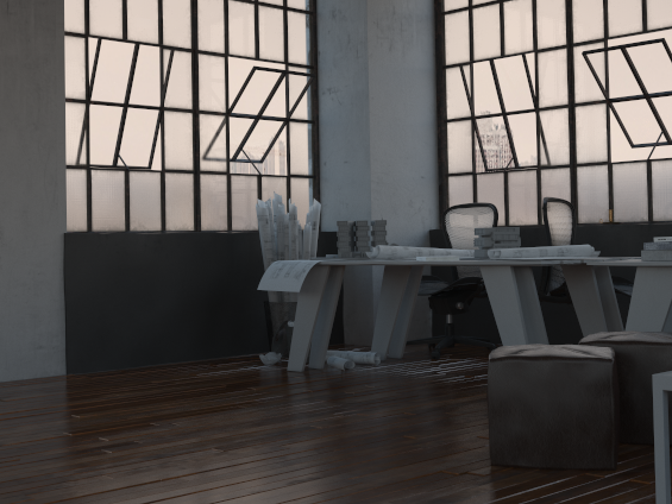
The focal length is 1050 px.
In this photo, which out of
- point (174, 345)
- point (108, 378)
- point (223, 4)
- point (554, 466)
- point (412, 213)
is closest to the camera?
point (554, 466)

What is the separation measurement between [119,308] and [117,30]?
195cm

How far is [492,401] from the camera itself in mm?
3796

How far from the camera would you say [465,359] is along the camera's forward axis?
7.22 metres

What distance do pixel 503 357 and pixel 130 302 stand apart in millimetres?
3791

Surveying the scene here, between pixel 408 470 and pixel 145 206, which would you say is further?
pixel 145 206

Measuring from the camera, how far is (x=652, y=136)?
774 cm

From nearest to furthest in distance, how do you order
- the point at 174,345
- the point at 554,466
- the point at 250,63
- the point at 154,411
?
the point at 554,466 → the point at 154,411 → the point at 174,345 → the point at 250,63

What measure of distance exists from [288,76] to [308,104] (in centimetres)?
58

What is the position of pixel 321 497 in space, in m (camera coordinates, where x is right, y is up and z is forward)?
(-0.05, -0.78, 3.39)

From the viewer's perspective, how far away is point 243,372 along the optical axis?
21.9 ft

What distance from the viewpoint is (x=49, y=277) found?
21.7 ft

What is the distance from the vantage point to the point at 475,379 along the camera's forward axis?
243 inches

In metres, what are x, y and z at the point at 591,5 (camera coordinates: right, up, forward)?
(1.88, 1.82, 7.76)

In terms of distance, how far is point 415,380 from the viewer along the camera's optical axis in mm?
6157

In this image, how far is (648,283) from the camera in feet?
16.3

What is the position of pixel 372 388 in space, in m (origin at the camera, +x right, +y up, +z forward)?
(0.20, -0.75, 5.87)

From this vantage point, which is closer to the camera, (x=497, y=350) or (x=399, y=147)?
(x=497, y=350)

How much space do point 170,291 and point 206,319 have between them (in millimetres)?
368

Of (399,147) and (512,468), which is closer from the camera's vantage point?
(512,468)

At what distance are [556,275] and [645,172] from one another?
1160 mm

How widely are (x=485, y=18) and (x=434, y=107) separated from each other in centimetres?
84

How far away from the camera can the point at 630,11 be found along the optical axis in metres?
7.54
